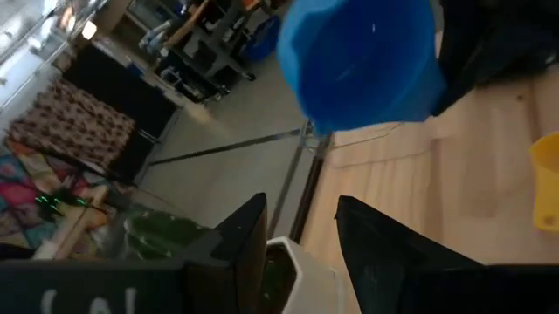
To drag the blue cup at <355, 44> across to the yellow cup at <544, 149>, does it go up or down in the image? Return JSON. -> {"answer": "down"}
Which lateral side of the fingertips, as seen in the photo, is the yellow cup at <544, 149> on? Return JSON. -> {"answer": "right"}
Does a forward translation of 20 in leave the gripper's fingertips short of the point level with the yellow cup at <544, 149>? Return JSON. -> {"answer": false}
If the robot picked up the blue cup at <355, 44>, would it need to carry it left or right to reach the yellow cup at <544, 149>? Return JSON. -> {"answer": "right"}
